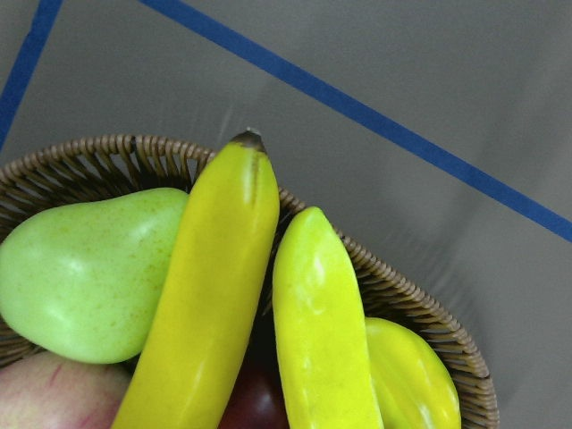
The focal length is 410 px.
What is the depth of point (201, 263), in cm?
15.7
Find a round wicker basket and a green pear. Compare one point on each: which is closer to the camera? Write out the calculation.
Round wicker basket: at (94, 169), depth ≈ 19.6 cm
Green pear: at (84, 265), depth ≈ 16.3 cm
Depths: 16.3 < 19.6
Closer: green pear
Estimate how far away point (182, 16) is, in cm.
20.9
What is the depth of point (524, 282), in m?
0.247
